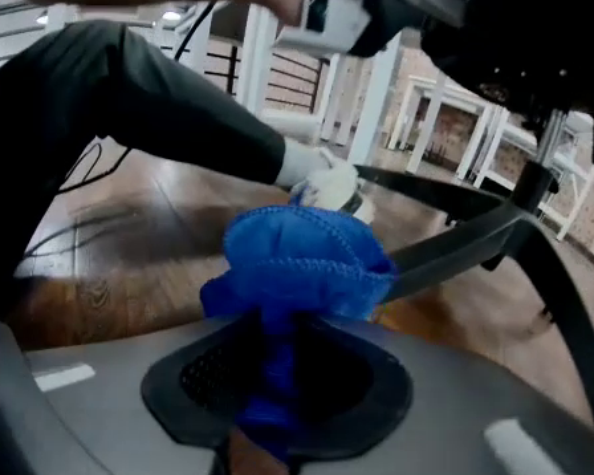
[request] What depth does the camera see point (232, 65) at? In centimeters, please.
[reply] 149.4
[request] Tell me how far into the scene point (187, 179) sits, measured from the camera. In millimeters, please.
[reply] 403
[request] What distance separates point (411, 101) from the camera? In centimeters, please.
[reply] 165.8
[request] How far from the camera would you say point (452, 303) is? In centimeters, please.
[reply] 28.4
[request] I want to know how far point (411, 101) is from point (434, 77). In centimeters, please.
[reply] 60.7
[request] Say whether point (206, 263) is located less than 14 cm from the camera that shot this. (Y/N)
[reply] N
